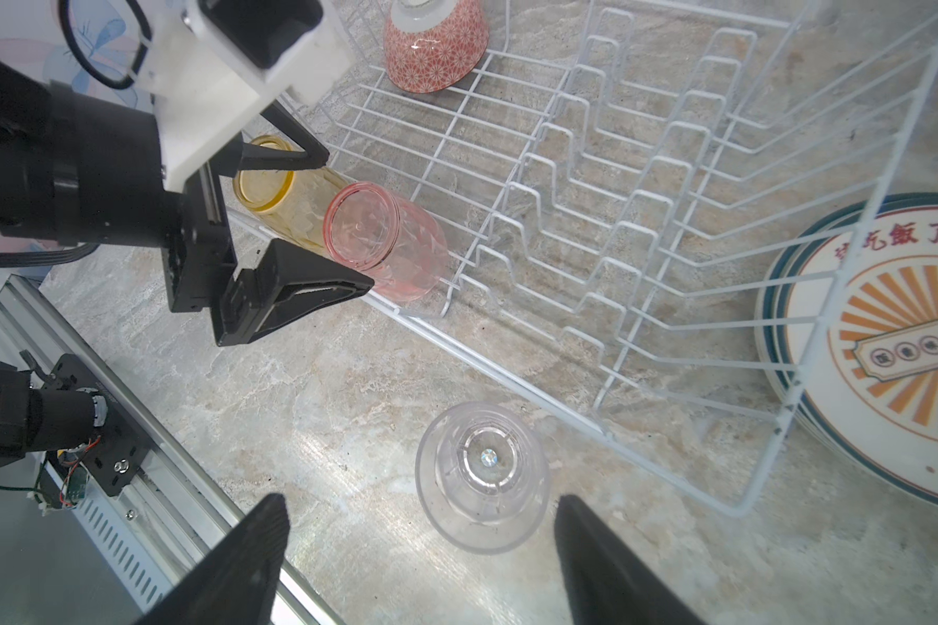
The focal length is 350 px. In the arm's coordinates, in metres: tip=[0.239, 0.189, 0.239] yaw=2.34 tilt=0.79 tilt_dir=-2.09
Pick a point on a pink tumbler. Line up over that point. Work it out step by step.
Pink tumbler: at (385, 238)
Where the gripper would land: (485, 449)
Gap right in the image ≈ -0.053 m
Gap up in the image ≈ 0.139 m
Image right, in the arm's axes = (cos(yaw), sin(yaw)) = (cos(2.34), sin(2.34)) = (-0.696, 0.718)
Image up, in the arm's axes = (-sin(yaw), cos(yaw)) = (-0.718, -0.696)
Move = gap right × image right + gap up × image up = -0.053 × (-0.696, 0.718) + 0.139 × (-0.718, -0.696) = (-0.063, -0.135) m
Goal = tip + move = (0.239, 0.189) + (-0.063, -0.135) = (0.176, 0.054) m
Length of the move = √((-0.063)² + (-0.135)²) = 0.149 m
Lined up to begin with (within 0.02 m)? 0.149 ≥ 0.02, so no
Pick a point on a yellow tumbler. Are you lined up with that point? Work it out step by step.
Yellow tumbler: at (266, 184)
Where the gripper would land: (485, 449)
Gap right in the image ≈ -0.160 m
Gap up in the image ≈ 0.200 m
Image right, in the arm's axes = (cos(yaw), sin(yaw)) = (cos(2.34), sin(2.34)) = (-0.696, 0.718)
Image up, in the arm's axes = (-sin(yaw), cos(yaw)) = (-0.718, -0.696)
Move = gap right × image right + gap up × image up = -0.160 × (-0.696, 0.718) + 0.200 × (-0.718, -0.696) = (-0.032, -0.254) m
Goal = tip + move = (0.239, 0.189) + (-0.032, -0.254) = (0.207, -0.065) m
Length of the move = √((-0.032)² + (-0.254)²) = 0.256 m
Lined up (within 0.02 m)? 0.256 ≥ 0.02, so no
